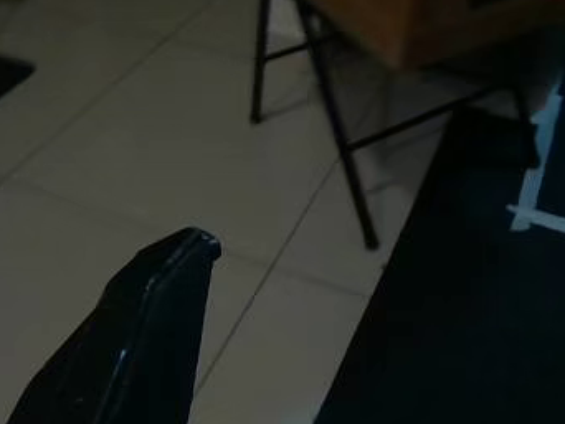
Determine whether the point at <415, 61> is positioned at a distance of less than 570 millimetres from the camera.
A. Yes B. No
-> B
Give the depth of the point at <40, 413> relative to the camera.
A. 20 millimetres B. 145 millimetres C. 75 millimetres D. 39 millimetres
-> C
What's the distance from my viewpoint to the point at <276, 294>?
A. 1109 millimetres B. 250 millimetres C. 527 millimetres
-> A
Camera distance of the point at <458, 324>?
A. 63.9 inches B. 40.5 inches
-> B
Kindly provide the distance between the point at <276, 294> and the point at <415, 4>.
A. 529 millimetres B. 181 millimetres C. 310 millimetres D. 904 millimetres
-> A
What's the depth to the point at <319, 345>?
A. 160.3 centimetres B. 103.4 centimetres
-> B
